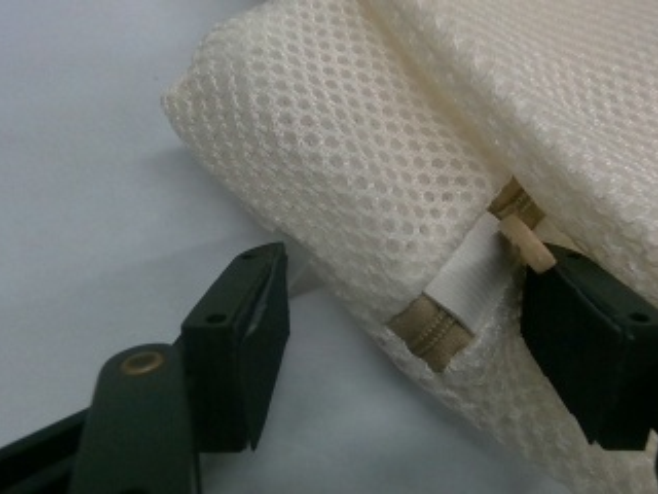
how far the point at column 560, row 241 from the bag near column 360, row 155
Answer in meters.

Roughly 0.045 meters

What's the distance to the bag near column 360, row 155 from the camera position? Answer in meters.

Roughly 0.086 meters

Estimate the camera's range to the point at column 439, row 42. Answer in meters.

Roughly 0.085 meters

